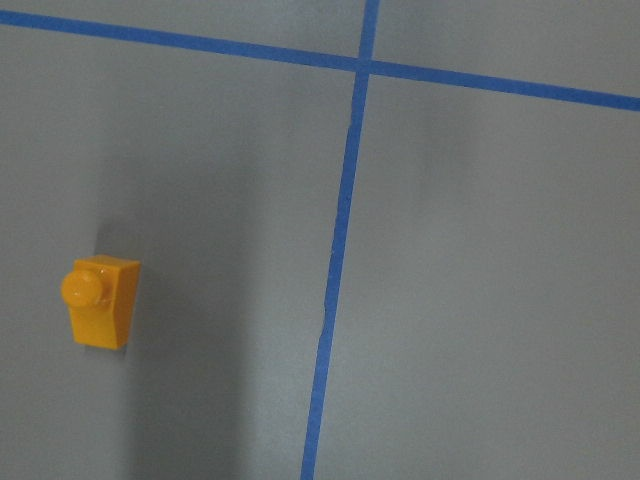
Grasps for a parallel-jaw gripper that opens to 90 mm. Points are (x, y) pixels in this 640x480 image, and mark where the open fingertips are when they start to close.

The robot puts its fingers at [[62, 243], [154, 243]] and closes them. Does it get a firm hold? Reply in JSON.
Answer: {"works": false, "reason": "slips"}

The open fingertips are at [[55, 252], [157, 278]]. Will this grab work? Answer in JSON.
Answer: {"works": true}

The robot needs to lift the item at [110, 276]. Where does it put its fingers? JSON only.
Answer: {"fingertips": [[60, 297], [138, 309]]}

